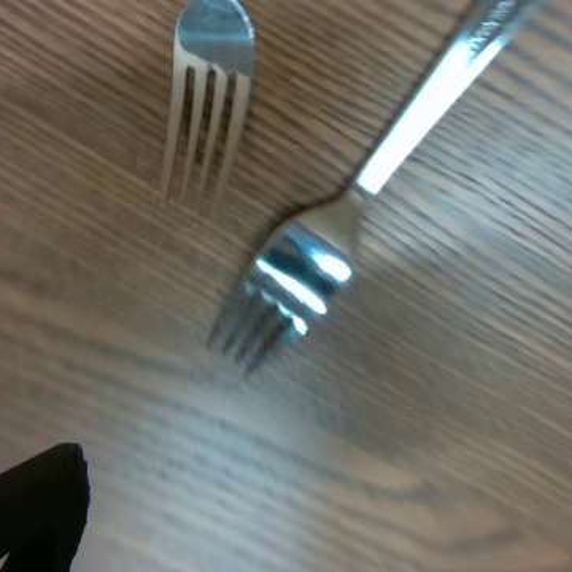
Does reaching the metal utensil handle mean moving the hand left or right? Right
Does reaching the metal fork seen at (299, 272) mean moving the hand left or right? Left
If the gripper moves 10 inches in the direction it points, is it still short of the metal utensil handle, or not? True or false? False
